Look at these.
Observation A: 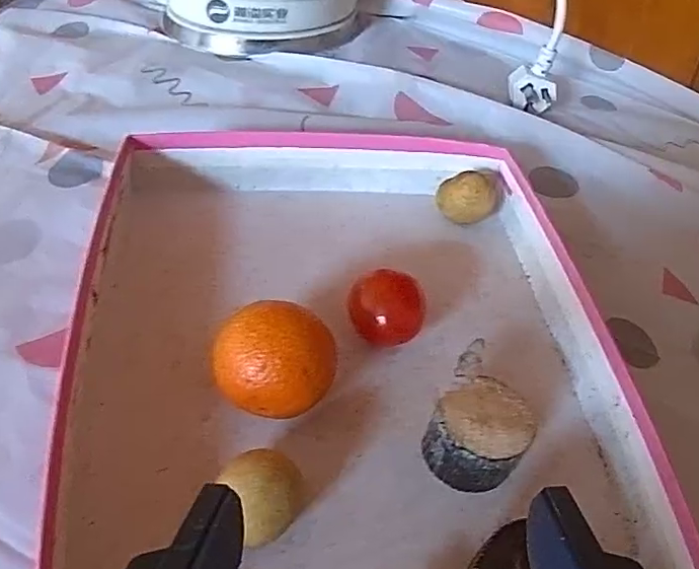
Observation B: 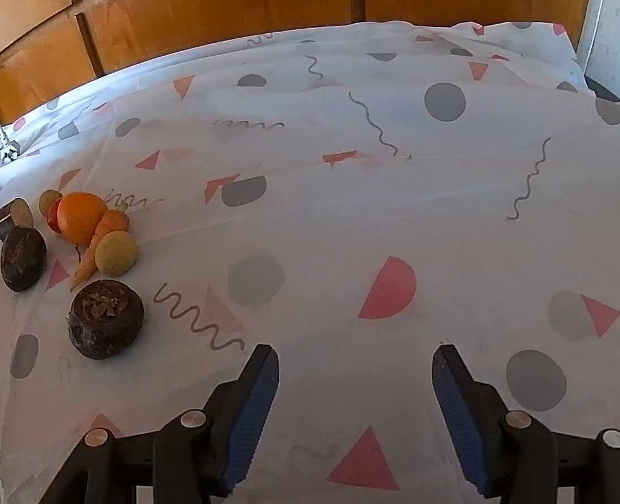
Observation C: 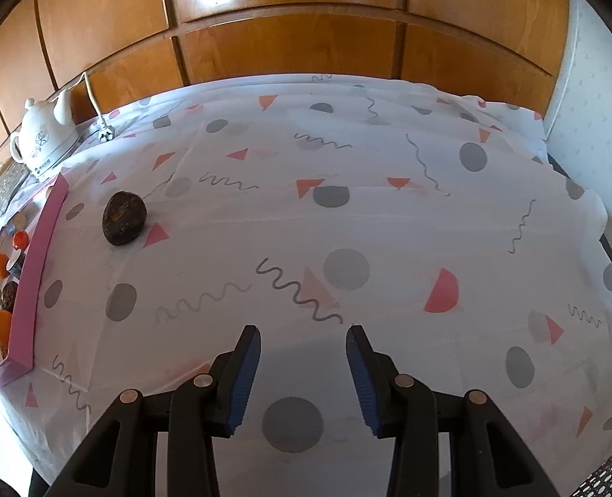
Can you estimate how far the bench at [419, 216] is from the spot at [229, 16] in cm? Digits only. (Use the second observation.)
39.2
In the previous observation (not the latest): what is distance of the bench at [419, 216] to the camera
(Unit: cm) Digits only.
19.1
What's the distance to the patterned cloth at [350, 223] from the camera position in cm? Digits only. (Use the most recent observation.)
19.2
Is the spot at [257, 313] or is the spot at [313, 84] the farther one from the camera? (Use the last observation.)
spot at [313, 84]
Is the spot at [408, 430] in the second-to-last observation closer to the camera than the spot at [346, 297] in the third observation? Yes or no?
Yes
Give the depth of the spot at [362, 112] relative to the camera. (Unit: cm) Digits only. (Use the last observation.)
29.1
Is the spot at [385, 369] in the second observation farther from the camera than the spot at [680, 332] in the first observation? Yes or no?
No
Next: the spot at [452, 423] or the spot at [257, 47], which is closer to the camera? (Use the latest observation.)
spot at [452, 423]
